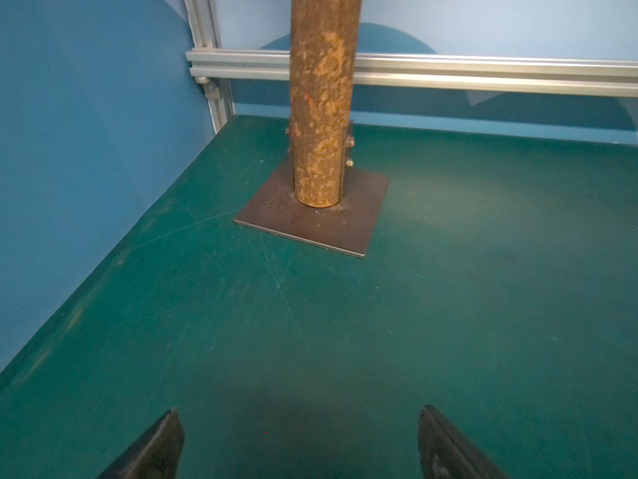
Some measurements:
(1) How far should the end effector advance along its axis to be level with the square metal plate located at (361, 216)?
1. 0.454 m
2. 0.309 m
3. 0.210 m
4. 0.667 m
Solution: 3.
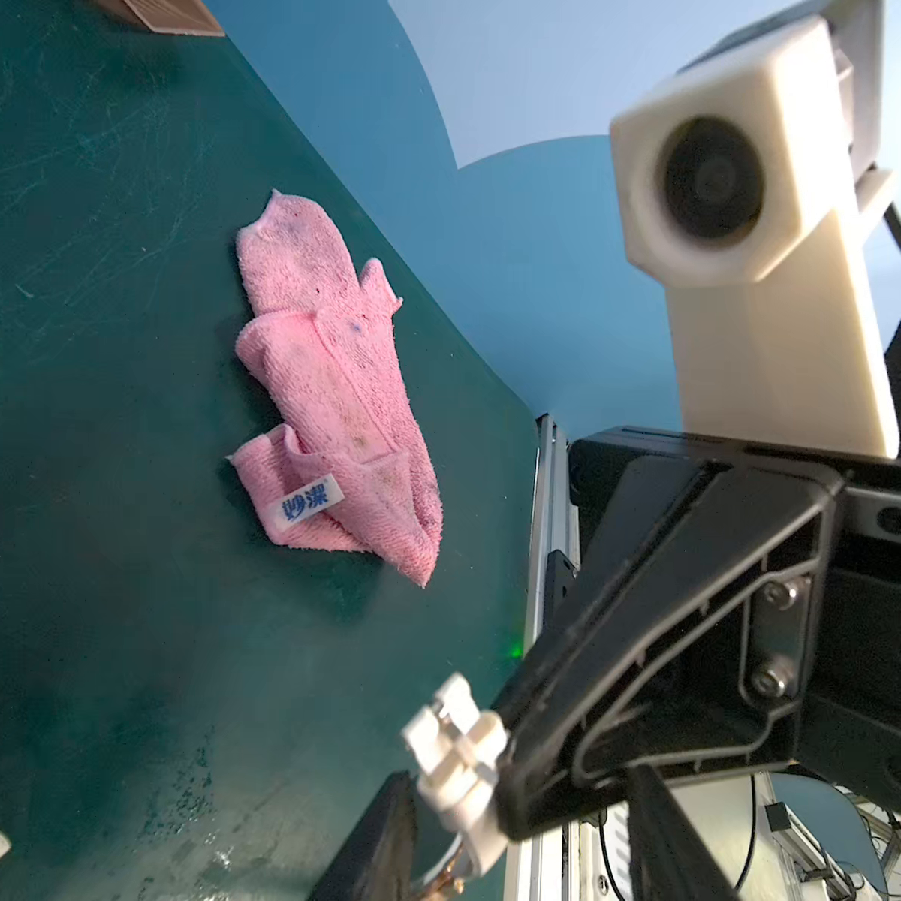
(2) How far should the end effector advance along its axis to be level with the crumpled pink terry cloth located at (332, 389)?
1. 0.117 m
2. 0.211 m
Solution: 2.
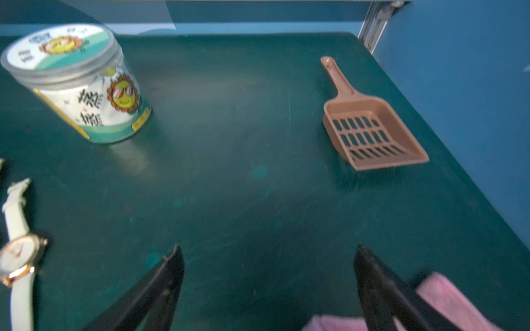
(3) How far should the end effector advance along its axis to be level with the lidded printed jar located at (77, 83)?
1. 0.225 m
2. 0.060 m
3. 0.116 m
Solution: 3.
